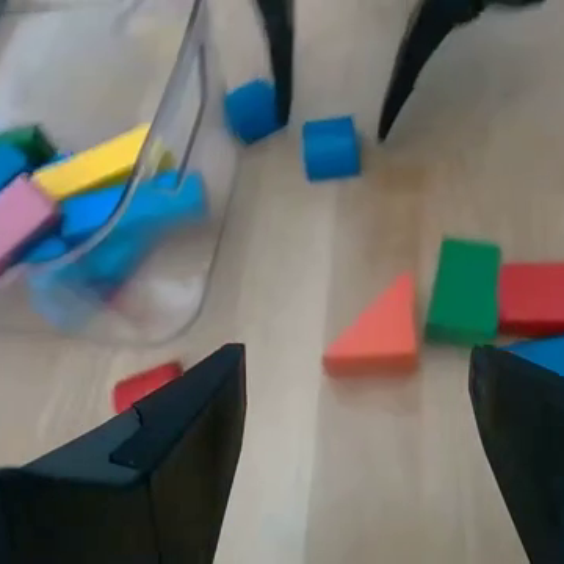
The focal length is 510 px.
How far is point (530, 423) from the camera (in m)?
0.08
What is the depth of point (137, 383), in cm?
23.7
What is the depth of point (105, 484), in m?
0.05
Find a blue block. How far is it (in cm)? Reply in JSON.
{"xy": [0, 165], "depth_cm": 29.0}
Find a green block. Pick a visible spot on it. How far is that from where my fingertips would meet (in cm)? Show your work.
Where the fingertips would meet: pixel (359, 376), depth ~ 11.0 cm
Green block: pixel (462, 296), depth ~ 23.2 cm
Ahead = object depth - fingertip depth = 23.2 - 11.0 = 12.2 cm
Right of the fingertips ~ 5.9 cm
Down from the fingertips ~ -1.5 cm
Distance = sqrt(ahead**2 + right**2 + down**2) = sqrt(12.2**2 + 5.9**2 + (-1.5)**2) = 13.6 cm
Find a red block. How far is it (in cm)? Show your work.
Location: (544, 287)
Edges: (543, 264), (546, 334)
Size in the image = sqrt((546 - 543)**2 + (334 - 264)**2) = 70 px
Real size ~ 3.2 cm
Distance from the camera = focal length * real size / size in the image = 510 * 3.2 / 70 = 23.3 cm
